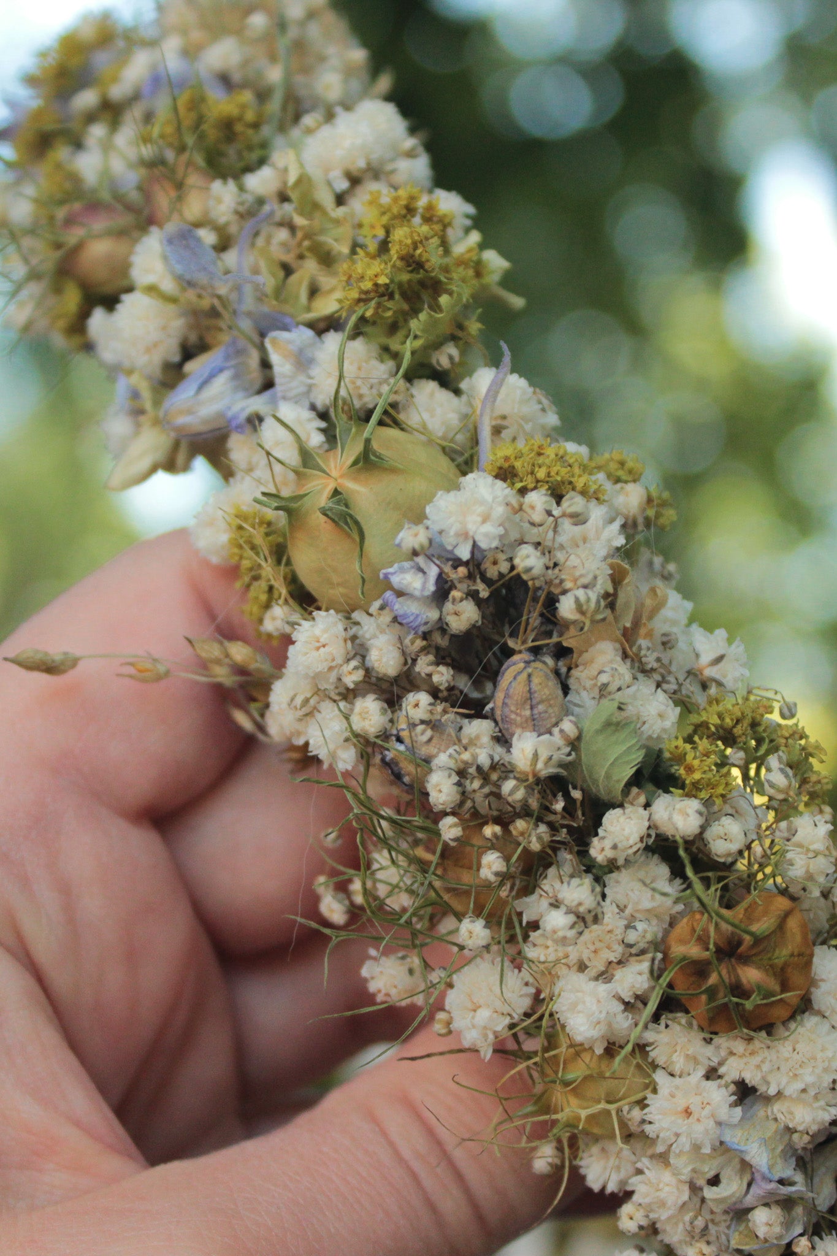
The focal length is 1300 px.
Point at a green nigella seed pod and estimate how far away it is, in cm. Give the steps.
Position in the image: (358, 511)
Edge pixels: (305, 587), (411, 433)
Size in the image = √((411 − 305)² + (587 − 433)²) = 187 px
True size ≈ 2.1 cm
Depth = focal length × true size ÷ size in the image = 1300 × 2.1 ÷ 187 = 14.6 cm
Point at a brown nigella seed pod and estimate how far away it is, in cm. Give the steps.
Position in the image: (742, 963)
Edge pixels: (676, 990), (810, 936)
Size in the image = √((810 − 676)² + (990 − 936)²) = 144 px
True size ≈ 1.5 cm
Depth = focal length × true size ÷ size in the image = 1300 × 1.5 ÷ 144 = 13.5 cm
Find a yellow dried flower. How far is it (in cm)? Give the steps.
Position in the image: (411, 271)
Edge pixels: (388, 194), (432, 346)
Size in the image = √((432 − 388)² + (346 − 194)²) = 158 px
True size ≈ 1.9 cm
Depth = focal length × true size ÷ size in the image = 1300 × 1.9 ÷ 158 = 15.6 cm
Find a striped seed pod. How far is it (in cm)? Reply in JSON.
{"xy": [527, 696], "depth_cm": 14.0}
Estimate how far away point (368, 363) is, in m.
0.16
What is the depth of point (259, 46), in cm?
20.7
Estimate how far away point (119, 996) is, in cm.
16.7
